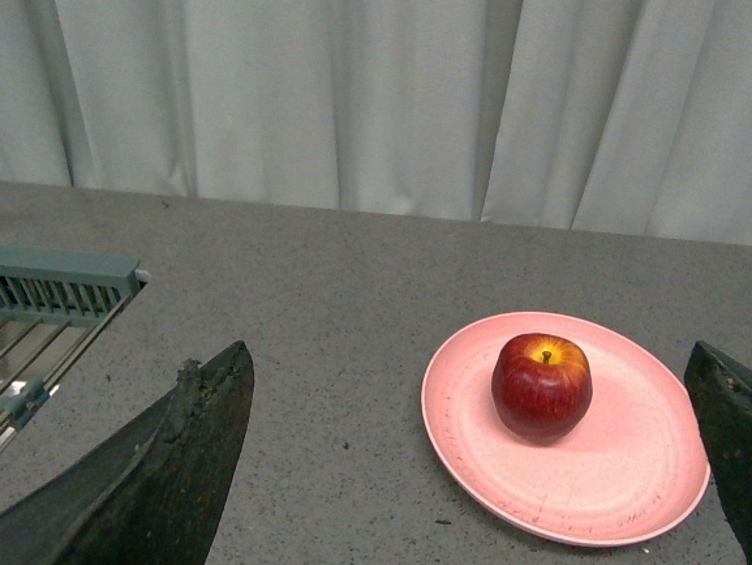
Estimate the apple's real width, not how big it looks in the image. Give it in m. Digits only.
0.074
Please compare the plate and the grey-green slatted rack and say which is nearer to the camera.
plate
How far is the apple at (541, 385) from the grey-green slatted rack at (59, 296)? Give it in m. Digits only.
0.581
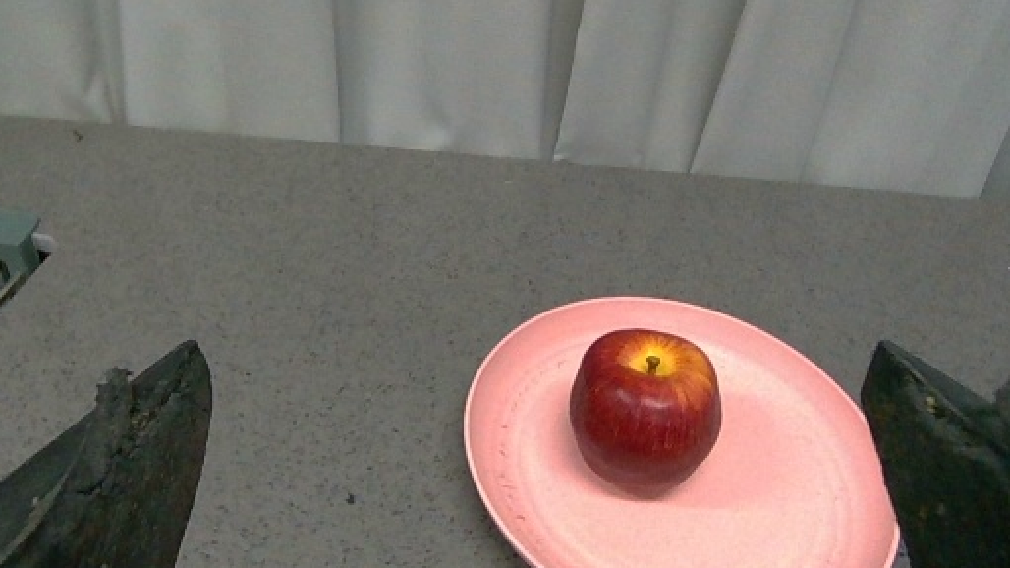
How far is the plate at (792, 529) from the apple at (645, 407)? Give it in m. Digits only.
0.110
